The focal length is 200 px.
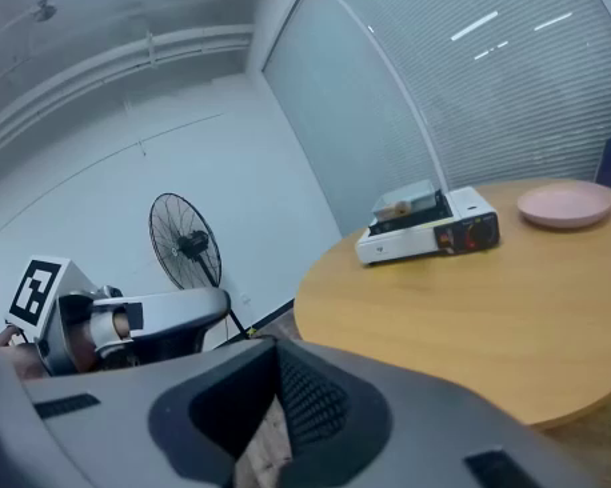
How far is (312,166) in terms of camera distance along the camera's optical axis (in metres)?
1.891

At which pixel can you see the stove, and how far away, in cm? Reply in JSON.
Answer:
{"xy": [428, 231], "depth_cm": 42.6}

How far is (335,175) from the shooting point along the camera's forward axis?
1715 millimetres

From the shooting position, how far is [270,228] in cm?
189.0

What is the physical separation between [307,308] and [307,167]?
1.774m

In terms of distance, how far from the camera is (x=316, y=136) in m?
1.650

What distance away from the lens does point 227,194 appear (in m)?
1.742

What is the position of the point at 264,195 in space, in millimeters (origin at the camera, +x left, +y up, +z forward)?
(386, 470, 1875)

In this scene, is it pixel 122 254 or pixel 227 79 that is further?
pixel 227 79

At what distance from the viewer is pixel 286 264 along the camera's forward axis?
196.6 centimetres

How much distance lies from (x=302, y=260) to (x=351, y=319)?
5.413 feet

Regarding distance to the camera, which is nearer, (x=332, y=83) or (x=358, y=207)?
(x=332, y=83)

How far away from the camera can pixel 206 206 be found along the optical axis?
1.666m

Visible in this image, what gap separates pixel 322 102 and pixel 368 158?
59.4cm

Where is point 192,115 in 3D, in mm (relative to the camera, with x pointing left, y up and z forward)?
(1111, 1316, 1628)

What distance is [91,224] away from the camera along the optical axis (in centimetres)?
121.0

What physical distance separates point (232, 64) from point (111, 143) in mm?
1640

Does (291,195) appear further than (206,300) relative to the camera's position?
Yes
